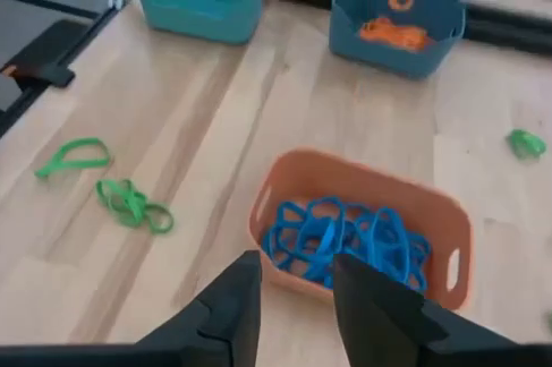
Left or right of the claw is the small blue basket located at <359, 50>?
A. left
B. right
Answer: B
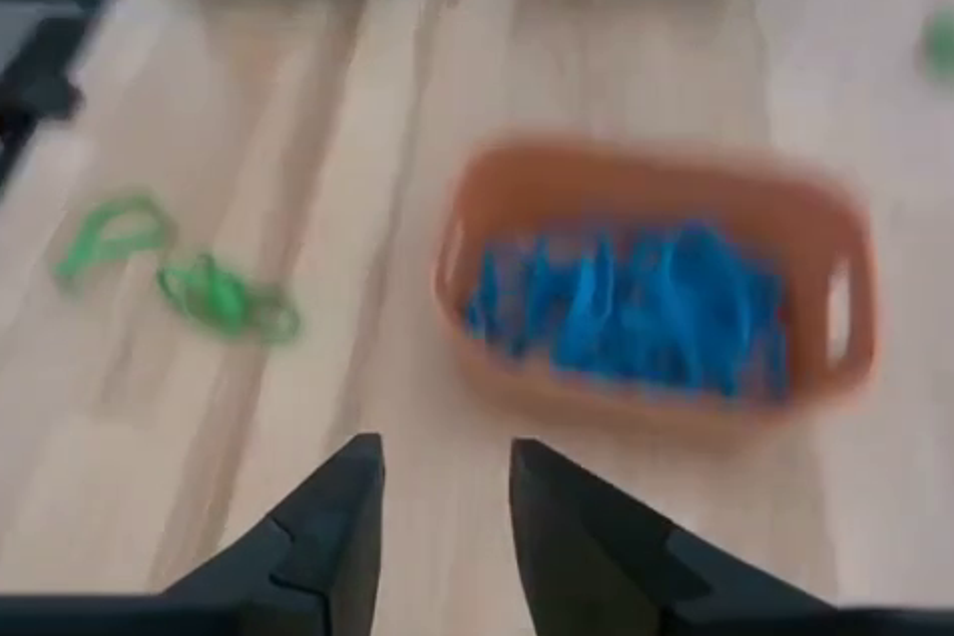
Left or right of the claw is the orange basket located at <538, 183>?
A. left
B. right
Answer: B
